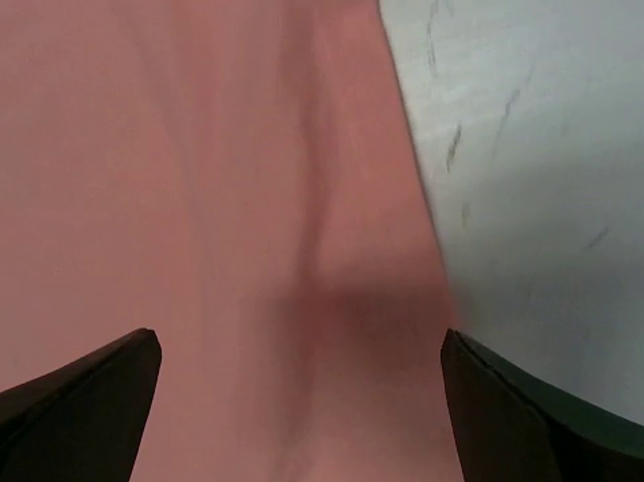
Question: Does the cloth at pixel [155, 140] lie left or right of the jaws?
Answer: left

Question: How far ahead of your fingertips is the cloth, counting only the way the gripper faces in centimeters?
Answer: about 11.2 cm

